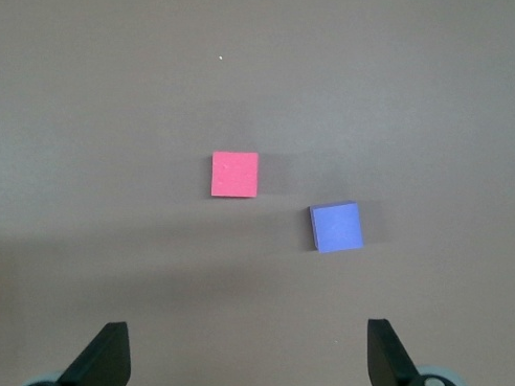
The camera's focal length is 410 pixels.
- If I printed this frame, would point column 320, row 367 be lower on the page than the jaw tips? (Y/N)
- Y
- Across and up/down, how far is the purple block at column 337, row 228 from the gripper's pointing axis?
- 9.6 cm right; 4.7 cm down
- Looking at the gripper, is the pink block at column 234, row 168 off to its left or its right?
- left
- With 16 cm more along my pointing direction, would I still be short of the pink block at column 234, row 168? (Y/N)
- Y
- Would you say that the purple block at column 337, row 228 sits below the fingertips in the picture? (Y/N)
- N
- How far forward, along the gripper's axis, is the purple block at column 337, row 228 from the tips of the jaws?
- 37.1 cm
